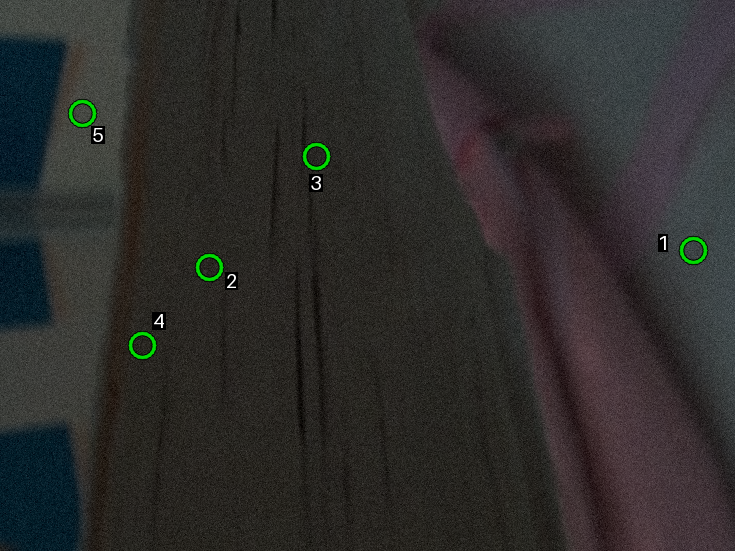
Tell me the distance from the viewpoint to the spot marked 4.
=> ~6.3 centimetres
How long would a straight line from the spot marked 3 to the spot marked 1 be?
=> ~25.9 centimetres
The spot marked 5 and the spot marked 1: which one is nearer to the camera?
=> the spot marked 1
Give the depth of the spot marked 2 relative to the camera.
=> ~6.6 centimetres
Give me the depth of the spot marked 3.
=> ~7.3 centimetres
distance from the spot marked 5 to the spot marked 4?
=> ~72.1 centimetres
